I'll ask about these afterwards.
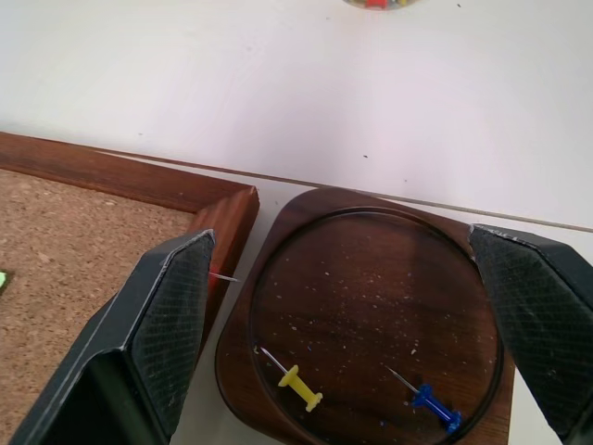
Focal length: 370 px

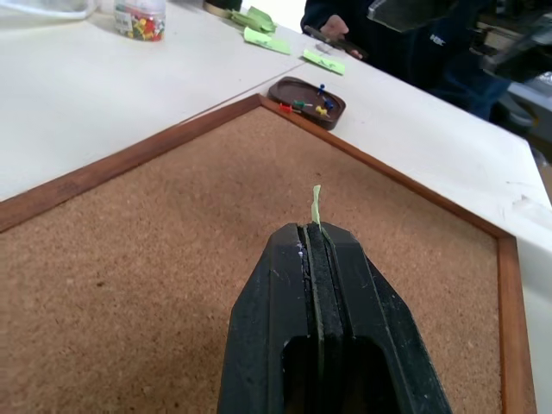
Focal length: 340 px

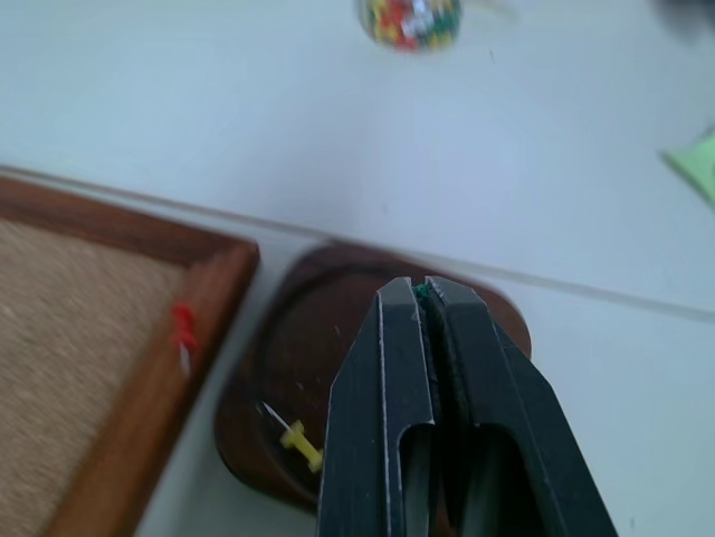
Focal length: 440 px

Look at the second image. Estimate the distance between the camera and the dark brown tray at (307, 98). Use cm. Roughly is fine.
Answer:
42
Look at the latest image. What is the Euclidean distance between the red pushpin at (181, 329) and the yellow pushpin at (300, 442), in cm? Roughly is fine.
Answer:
5
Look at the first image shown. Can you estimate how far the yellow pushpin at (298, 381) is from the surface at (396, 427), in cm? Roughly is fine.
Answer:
3
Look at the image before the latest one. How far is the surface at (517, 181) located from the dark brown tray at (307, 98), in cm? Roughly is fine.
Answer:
31
